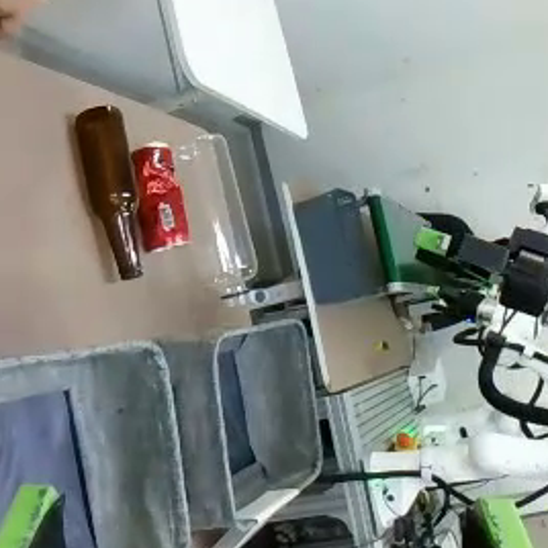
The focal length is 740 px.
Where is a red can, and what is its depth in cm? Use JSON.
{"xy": [164, 223], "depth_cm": 88.3}
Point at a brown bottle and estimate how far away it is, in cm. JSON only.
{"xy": [101, 129], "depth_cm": 79.7}
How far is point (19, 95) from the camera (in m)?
0.739
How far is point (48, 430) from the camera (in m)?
0.670
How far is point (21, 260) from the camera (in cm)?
70.1
